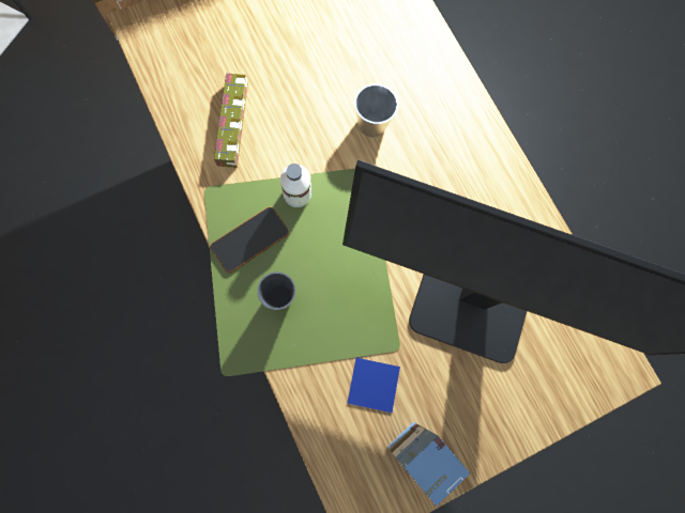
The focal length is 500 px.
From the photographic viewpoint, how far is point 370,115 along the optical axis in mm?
1084

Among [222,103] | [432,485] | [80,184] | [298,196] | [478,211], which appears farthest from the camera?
[80,184]

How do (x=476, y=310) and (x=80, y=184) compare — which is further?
(x=80, y=184)

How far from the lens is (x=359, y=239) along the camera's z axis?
0.796 m

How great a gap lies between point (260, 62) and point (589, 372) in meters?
0.954

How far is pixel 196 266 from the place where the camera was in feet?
5.804

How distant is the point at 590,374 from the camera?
0.982m

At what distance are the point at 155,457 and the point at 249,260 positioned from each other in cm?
99.8

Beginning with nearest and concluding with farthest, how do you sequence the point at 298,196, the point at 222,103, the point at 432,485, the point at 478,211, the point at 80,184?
the point at 478,211
the point at 432,485
the point at 298,196
the point at 222,103
the point at 80,184

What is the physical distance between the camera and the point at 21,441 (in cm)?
161.5

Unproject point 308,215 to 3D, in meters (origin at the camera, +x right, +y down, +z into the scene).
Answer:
(-0.070, -0.086, 1.030)

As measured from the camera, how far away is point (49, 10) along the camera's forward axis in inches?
77.80

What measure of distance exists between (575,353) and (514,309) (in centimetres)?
14.9

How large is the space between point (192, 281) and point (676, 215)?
1.832 m

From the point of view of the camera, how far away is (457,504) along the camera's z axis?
64.10 inches

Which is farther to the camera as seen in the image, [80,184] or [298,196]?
[80,184]

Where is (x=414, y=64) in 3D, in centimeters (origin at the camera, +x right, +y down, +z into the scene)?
(16.4, -43.5, 112.2)

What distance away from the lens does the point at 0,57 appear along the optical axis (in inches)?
75.63

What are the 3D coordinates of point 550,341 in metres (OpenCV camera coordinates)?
(0.418, 0.171, 0.994)

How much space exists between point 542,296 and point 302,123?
2.037ft

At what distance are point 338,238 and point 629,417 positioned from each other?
1.356 meters

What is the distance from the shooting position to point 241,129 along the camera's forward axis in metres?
1.058
